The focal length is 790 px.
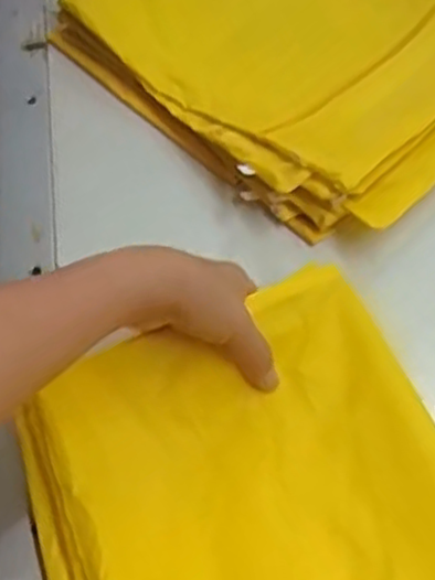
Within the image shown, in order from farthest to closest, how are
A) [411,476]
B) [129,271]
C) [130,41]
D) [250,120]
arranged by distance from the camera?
[130,41]
[250,120]
[411,476]
[129,271]

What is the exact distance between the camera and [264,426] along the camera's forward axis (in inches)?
19.13

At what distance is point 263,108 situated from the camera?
0.635 metres

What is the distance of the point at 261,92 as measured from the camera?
65.2 cm

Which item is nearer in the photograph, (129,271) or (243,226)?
(129,271)

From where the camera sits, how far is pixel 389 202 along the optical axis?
1.900 feet

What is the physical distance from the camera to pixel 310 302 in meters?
0.508

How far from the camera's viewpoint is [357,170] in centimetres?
57.0

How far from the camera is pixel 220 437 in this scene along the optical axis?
48.0cm

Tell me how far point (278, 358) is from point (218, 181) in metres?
0.198

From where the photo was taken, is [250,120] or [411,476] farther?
[250,120]

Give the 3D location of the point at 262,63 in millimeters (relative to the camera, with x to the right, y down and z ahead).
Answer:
(39, -197, 678)

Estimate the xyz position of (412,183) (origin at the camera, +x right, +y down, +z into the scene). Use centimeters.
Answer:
(14.5, -8.0, 58.8)

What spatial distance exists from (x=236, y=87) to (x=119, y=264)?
296 mm

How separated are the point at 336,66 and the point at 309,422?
32.7 centimetres

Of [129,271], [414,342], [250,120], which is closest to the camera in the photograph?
[129,271]

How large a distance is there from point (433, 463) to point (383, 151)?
23.4 centimetres

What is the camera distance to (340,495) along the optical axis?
1.543 ft

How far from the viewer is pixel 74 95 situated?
2.327 feet

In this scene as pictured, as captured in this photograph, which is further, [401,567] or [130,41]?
[130,41]

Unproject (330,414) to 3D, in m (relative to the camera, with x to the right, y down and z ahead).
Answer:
(0.070, 0.076, 0.490)

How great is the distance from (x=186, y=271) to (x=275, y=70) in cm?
29.9

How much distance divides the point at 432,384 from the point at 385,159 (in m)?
0.169
